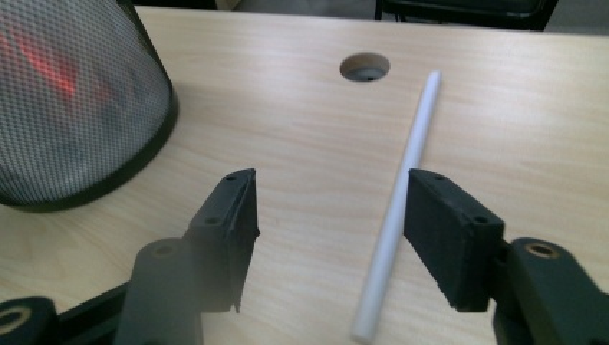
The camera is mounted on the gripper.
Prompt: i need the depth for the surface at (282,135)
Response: about 28 cm

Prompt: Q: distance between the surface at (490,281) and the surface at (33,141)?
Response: about 28 cm

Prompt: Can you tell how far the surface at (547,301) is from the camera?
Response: about 5 cm

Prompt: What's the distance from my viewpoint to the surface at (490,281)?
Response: about 7 cm

